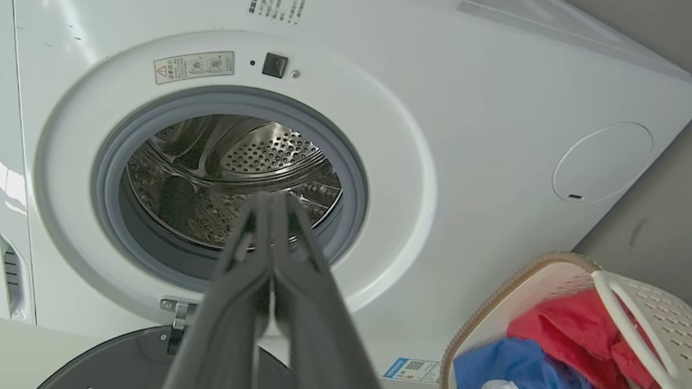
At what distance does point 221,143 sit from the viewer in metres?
0.89

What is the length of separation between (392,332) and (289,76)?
1.495 ft

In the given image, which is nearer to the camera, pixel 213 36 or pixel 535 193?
pixel 213 36

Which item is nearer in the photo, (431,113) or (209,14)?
(209,14)

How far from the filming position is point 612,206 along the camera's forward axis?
2.129 ft

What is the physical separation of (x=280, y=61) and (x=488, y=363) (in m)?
0.47

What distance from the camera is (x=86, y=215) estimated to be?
51.6 cm

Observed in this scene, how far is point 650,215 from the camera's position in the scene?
1.981 feet

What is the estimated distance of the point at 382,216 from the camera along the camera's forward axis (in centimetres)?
59.1

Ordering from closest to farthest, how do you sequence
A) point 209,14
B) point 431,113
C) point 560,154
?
point 209,14 → point 431,113 → point 560,154

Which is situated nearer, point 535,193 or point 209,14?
point 209,14

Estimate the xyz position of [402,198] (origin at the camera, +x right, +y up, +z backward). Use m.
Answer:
(0.067, -0.004, -0.573)

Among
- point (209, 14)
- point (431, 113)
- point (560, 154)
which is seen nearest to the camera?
point (209, 14)

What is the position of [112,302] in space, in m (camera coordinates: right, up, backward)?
(-0.338, -0.159, -0.607)

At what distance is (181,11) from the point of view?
0.37 metres

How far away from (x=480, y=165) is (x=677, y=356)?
0.24 metres

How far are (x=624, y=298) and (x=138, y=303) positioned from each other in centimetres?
59.6

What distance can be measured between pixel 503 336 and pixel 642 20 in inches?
18.28

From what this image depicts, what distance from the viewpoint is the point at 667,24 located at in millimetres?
627

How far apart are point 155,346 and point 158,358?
0.065 feet

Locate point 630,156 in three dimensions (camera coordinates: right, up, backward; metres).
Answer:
(0.320, 0.045, -0.565)

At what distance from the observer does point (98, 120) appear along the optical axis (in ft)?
1.45

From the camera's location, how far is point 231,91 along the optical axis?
17.85 inches
